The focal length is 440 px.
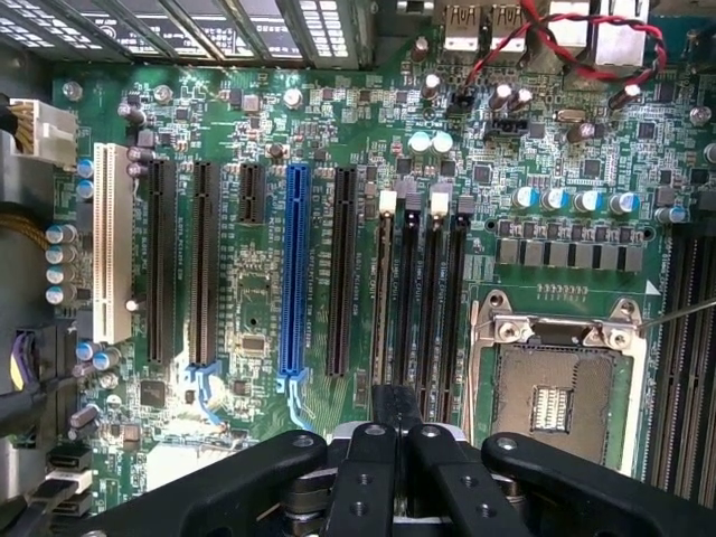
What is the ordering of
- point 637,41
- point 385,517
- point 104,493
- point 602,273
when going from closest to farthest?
point 385,517, point 637,41, point 602,273, point 104,493

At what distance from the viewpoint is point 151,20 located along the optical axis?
0.156 meters

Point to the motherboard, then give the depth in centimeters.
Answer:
(258, 301), 19.8 centimeters

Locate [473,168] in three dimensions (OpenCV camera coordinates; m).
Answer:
(0.049, -0.045, 0.186)

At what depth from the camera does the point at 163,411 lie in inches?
8.07

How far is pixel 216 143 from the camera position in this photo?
0.192 meters

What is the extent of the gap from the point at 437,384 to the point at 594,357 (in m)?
0.068

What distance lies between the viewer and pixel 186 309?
0.654ft

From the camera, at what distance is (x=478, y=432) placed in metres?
0.197

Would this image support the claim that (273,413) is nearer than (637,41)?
No

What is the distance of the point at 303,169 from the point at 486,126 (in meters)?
0.078

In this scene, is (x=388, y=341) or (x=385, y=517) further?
(x=388, y=341)

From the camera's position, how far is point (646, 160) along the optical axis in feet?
0.599

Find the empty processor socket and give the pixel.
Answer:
(554, 391)

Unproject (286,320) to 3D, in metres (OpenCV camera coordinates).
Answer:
(-0.030, 0.020, 0.189)

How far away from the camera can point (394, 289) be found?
7.56 inches

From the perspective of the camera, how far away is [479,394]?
0.641 ft

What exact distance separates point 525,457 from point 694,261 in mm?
142

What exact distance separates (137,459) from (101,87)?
17.2cm
